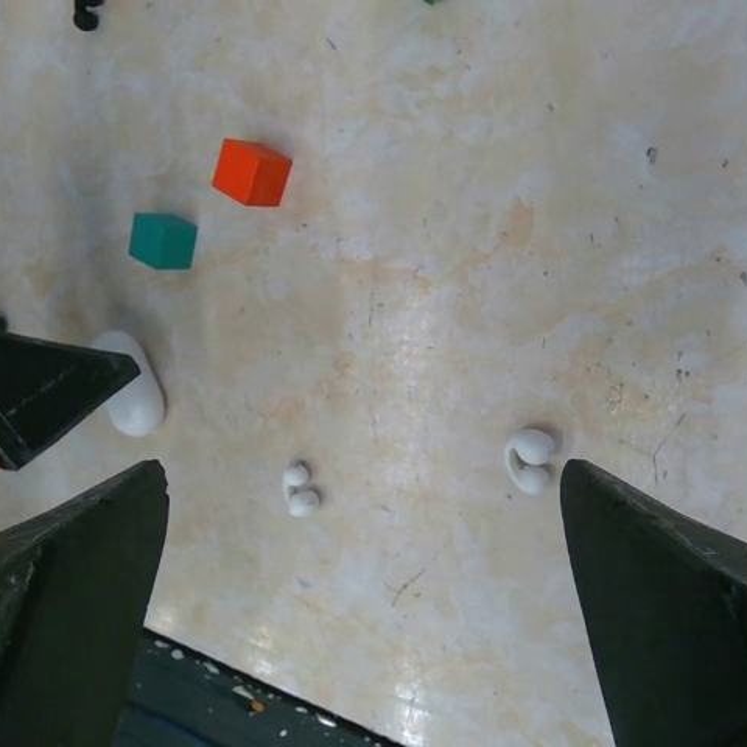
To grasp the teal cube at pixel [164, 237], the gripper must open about 0.034 metres.
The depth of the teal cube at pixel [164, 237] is 0.361 metres.
